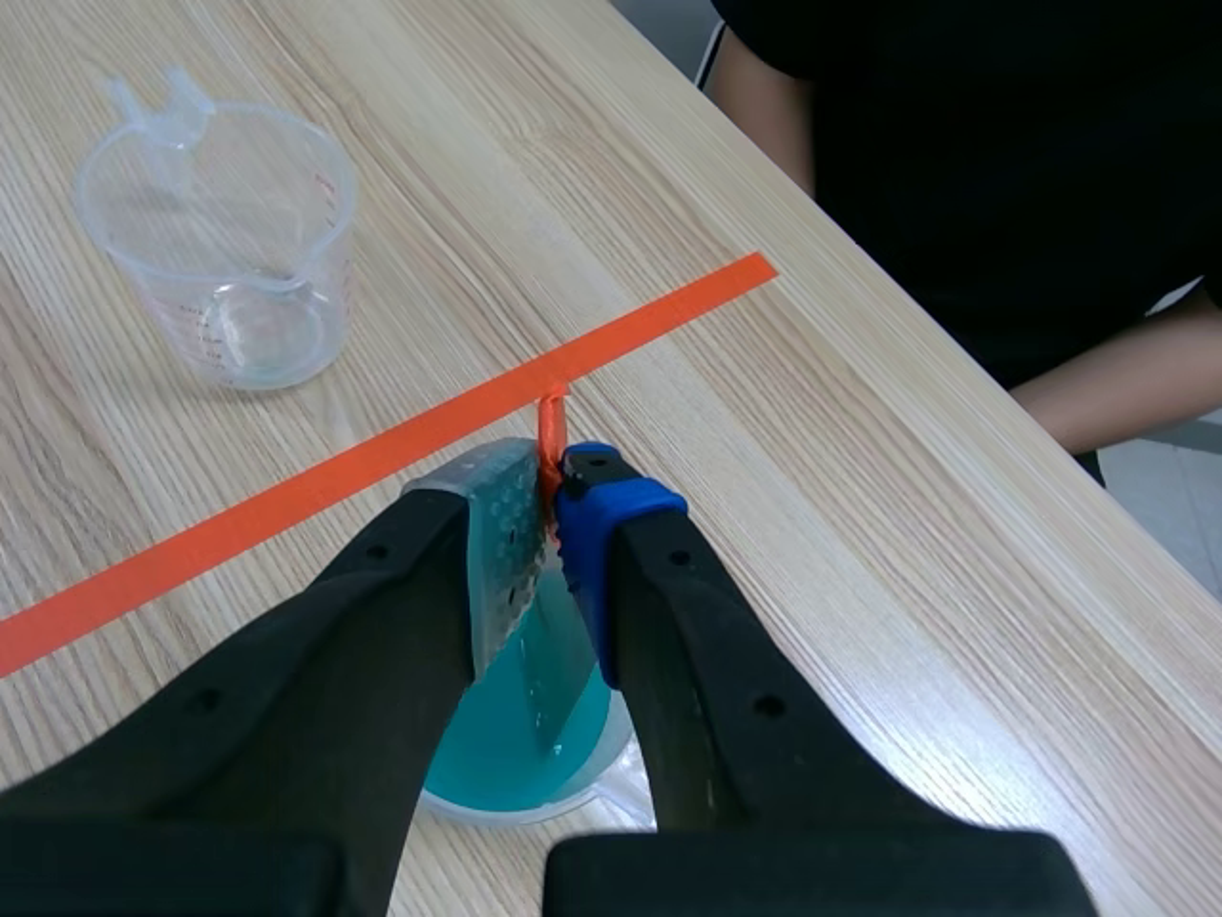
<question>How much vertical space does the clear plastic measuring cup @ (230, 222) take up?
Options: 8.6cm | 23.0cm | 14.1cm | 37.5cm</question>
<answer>8.6cm</answer>
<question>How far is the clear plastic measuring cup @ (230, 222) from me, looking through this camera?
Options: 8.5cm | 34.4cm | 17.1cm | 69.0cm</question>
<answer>34.4cm</answer>
